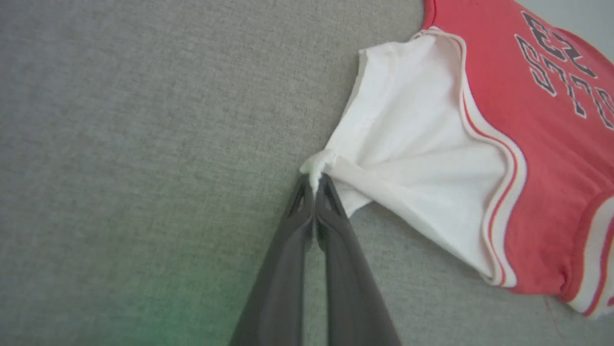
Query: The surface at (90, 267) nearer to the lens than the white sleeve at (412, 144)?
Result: Yes
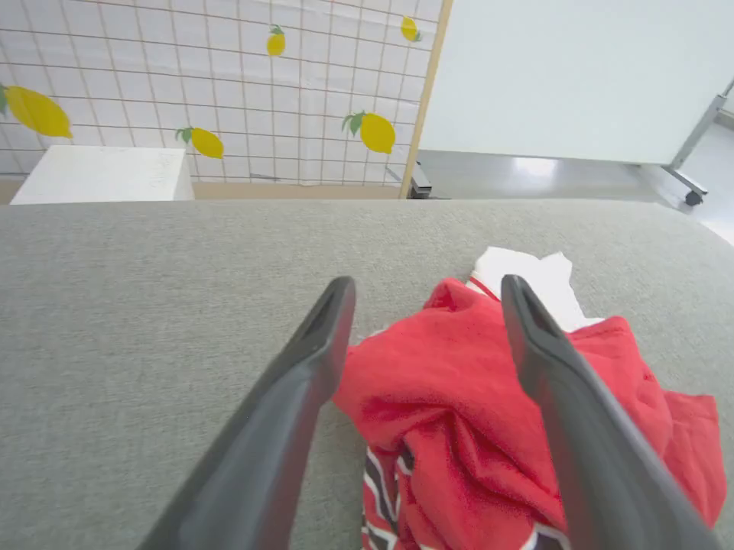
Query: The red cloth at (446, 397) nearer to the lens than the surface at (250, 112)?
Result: Yes
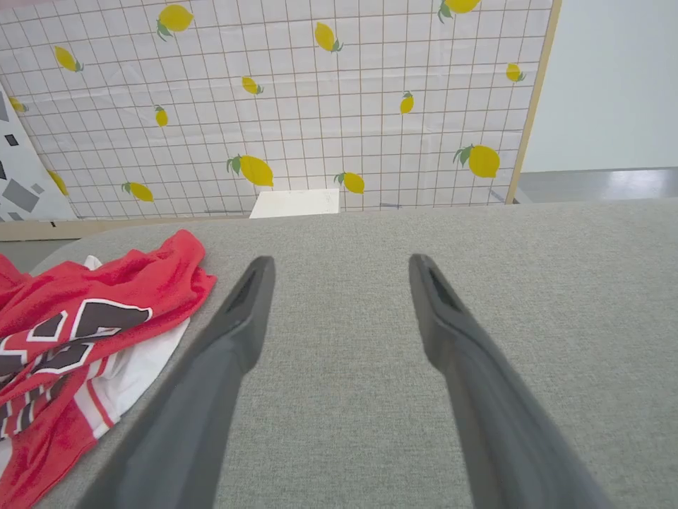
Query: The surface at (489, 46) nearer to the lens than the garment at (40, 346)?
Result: No
